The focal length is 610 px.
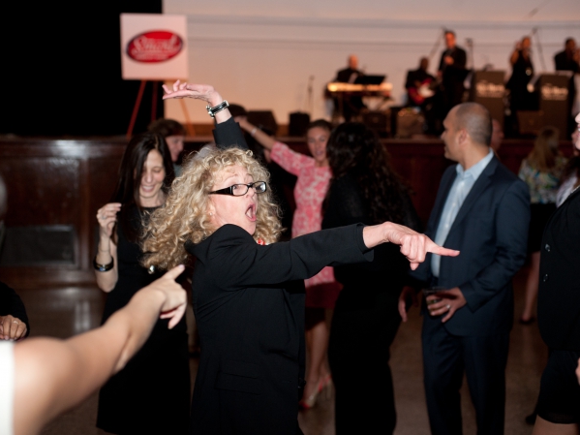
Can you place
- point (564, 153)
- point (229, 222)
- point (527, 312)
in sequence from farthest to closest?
1. point (564, 153)
2. point (527, 312)
3. point (229, 222)

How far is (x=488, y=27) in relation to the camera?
1228 cm

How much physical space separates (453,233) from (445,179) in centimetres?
47

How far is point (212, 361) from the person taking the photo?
1880 millimetres

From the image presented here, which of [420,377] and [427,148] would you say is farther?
[427,148]

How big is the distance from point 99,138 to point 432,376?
5731mm

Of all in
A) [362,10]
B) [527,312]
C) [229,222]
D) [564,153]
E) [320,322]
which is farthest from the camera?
[362,10]

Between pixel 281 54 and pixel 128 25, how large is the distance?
484 centimetres

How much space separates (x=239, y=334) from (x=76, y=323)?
3969mm

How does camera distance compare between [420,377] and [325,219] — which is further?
[420,377]

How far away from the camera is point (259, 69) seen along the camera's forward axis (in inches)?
475

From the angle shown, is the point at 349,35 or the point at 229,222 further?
the point at 349,35

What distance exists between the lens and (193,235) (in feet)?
6.59

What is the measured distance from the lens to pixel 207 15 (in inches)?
457

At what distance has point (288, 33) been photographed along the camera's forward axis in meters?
12.0

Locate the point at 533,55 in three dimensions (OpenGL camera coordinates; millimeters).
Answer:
(4961, 3301, -12465)

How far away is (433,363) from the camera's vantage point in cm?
295

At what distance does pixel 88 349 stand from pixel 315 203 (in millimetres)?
3013

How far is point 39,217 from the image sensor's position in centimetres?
687

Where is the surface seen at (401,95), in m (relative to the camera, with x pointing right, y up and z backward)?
(2.26, 2.48, -12.42)

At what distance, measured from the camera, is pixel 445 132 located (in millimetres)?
3106

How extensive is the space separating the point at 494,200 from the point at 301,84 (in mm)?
9768

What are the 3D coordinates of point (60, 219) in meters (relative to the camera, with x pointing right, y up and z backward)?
(-2.58, -0.02, -6.89)
